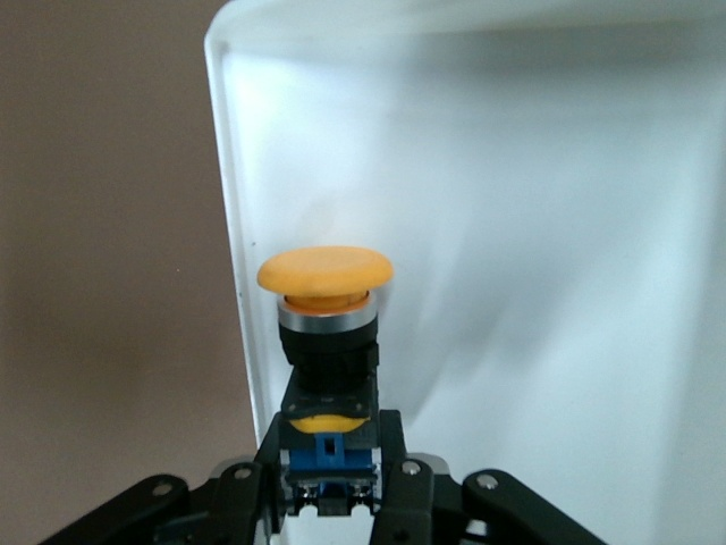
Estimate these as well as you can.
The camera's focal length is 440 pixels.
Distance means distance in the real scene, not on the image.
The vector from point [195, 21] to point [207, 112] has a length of 1.4 inches.
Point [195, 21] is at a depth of 6.8 inches.
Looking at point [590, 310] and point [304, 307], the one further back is point [590, 310].
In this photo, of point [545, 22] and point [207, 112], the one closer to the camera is point [545, 22].
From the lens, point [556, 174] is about 6.7 inches away.
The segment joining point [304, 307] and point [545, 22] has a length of 5.2 inches.
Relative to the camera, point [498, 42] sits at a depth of 6.2 inches.
